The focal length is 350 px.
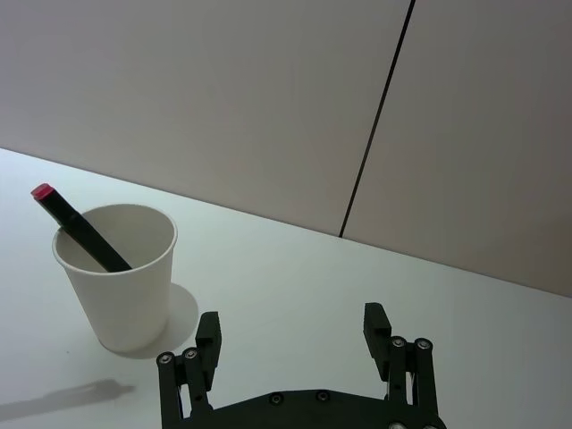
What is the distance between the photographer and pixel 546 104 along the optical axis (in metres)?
0.347

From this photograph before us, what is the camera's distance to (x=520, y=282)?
1.557 feet

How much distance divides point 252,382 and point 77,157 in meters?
0.430

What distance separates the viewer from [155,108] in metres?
0.461

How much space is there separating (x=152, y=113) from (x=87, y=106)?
98 mm

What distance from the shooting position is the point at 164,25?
39.8 cm

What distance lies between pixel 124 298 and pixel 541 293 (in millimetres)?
513

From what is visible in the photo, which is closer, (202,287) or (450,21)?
(450,21)

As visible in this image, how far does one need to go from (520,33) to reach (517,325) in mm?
325

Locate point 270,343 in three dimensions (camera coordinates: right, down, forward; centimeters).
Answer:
(-1.3, 13.0, 35.4)

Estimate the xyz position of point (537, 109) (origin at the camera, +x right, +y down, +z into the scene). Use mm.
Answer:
(256, -107, 352)

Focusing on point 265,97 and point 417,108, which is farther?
point 265,97

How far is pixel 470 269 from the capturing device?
48.3 centimetres

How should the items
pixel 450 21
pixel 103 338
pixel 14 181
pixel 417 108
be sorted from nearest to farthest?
1. pixel 103 338
2. pixel 450 21
3. pixel 417 108
4. pixel 14 181

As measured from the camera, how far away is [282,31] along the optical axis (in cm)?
37.4

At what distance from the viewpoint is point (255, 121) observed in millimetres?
440

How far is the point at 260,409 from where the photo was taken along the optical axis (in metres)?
0.110
